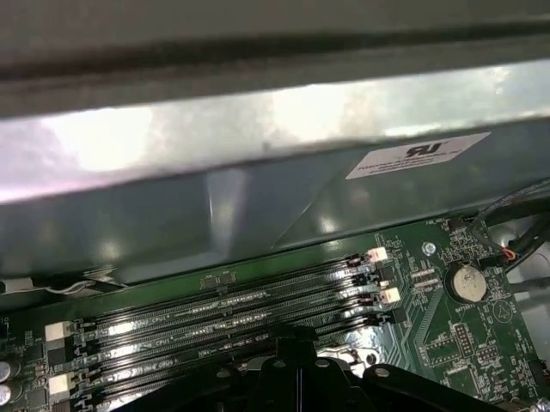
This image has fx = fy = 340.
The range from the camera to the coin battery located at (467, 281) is 19 centimeters.
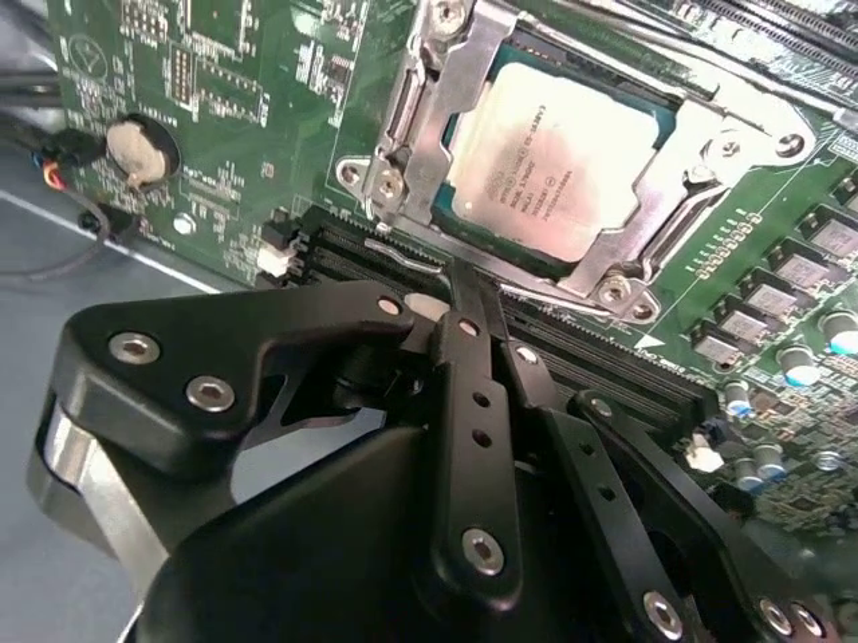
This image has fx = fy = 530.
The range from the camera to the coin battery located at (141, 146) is 16 centimeters.
